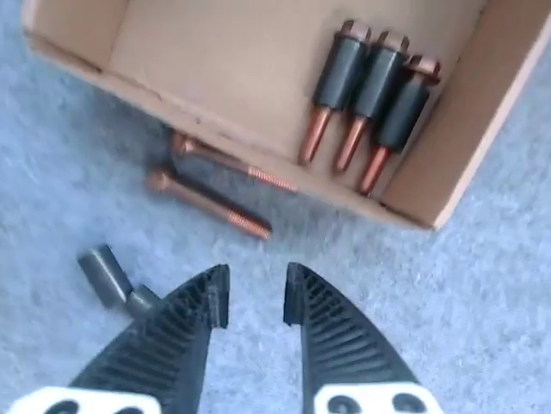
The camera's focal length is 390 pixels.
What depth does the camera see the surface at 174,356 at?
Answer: 88 millimeters
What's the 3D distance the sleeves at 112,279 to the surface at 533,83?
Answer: 261 millimeters
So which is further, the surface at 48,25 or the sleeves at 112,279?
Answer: the sleeves at 112,279
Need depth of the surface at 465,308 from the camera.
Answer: 235 millimeters
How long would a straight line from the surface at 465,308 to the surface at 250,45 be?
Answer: 197 millimeters
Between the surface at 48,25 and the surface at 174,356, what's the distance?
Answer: 136 millimeters
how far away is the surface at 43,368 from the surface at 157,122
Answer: 167 millimeters
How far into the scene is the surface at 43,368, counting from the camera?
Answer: 241 millimeters
